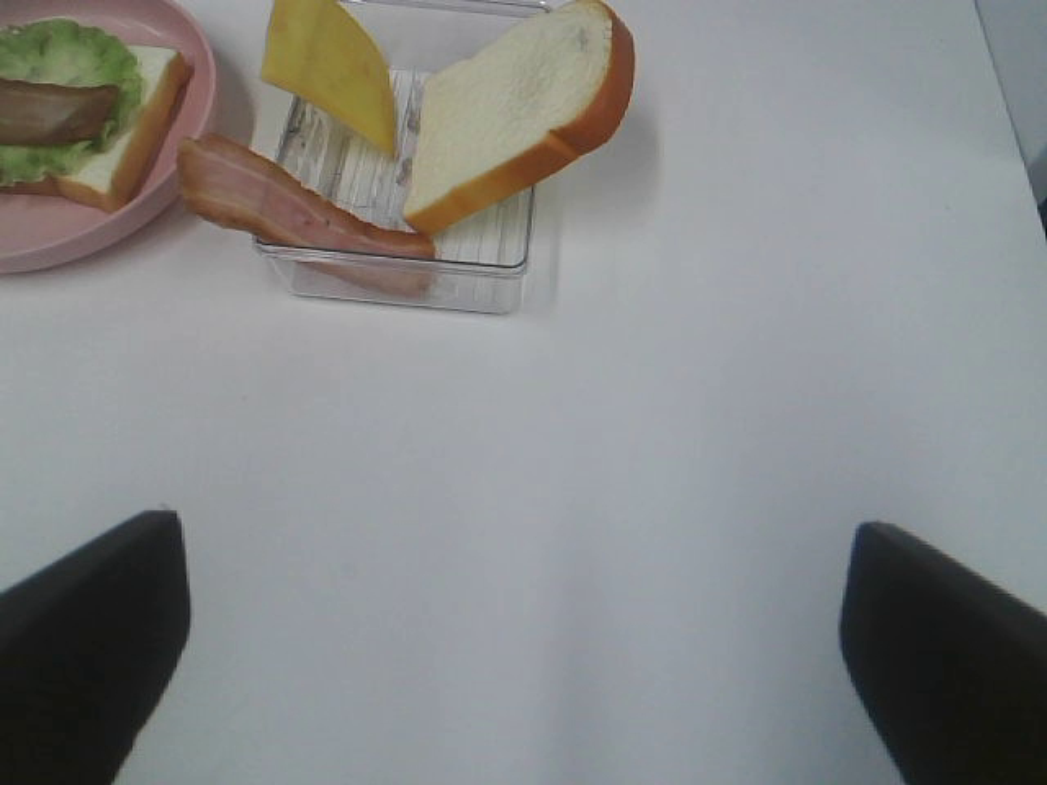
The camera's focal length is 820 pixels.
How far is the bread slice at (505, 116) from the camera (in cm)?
41.8
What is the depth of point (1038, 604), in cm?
35.7
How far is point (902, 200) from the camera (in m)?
0.461
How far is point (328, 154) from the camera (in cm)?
45.4
